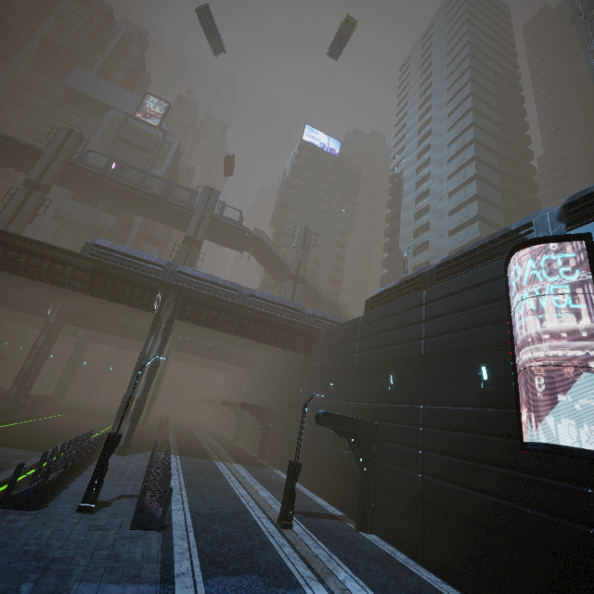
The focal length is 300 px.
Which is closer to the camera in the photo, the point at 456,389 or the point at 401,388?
the point at 456,389

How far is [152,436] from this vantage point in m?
30.7

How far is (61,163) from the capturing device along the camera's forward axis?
3303 cm

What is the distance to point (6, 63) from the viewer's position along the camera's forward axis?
2352 inches

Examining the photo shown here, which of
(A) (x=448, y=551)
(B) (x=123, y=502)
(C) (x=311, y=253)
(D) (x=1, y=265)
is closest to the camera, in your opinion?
(A) (x=448, y=551)

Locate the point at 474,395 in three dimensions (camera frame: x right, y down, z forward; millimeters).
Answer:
(7036, 3913, 11758)

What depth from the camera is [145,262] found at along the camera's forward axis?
75.2ft

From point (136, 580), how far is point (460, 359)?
13.0 m

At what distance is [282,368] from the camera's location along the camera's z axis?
3331 cm

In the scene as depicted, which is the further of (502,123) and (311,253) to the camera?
(311,253)

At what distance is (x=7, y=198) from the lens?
4538 centimetres

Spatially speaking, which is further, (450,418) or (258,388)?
(258,388)

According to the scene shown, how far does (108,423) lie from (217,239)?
90.4 ft

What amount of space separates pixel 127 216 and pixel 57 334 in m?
20.8

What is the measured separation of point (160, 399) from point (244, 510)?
67.2 meters

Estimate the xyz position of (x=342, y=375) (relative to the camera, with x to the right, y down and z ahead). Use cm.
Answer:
(331, 564, 2138)

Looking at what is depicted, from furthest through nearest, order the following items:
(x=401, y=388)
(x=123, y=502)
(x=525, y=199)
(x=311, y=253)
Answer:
(x=311, y=253) → (x=525, y=199) → (x=401, y=388) → (x=123, y=502)

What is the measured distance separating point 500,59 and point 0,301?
79.1 meters

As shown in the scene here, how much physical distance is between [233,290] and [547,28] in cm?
10510

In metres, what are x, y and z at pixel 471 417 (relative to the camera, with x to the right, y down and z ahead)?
(6.68, 4.62, 11.41)

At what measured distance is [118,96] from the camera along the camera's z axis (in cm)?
5616

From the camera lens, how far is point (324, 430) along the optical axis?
21.0 metres

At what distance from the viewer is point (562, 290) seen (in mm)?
10055
